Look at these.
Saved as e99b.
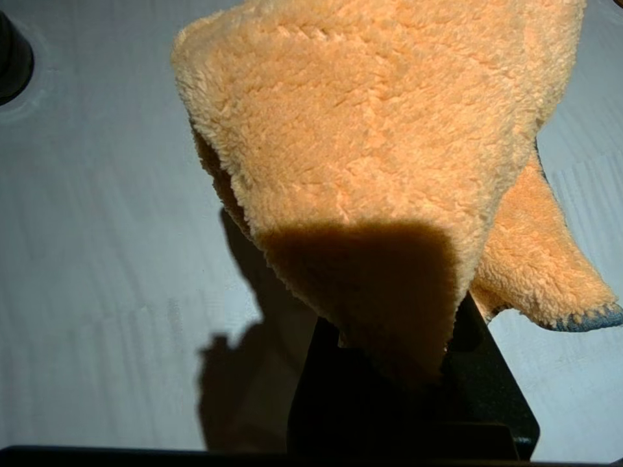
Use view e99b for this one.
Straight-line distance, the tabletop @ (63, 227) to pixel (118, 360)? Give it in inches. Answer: approximately 3.7 inches
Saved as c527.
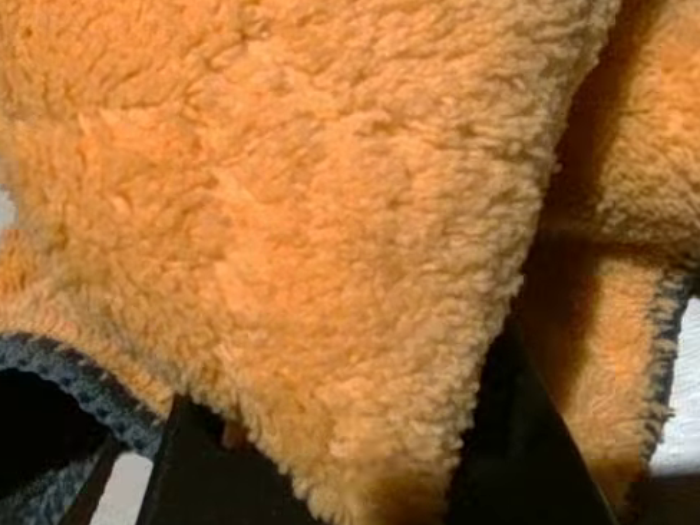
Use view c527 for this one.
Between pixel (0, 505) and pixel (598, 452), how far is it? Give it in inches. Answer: approximately 3.3 inches
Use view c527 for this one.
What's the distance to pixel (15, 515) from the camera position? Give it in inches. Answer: approximately 5.3 inches
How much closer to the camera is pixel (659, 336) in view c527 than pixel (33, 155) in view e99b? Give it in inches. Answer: 7.0 inches
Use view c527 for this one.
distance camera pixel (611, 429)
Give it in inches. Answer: approximately 4.8 inches
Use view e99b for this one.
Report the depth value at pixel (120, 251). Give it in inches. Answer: approximately 11.4 inches
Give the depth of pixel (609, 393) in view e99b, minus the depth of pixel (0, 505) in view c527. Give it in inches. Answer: 6.0 inches
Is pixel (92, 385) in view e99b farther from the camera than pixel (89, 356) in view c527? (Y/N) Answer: Y
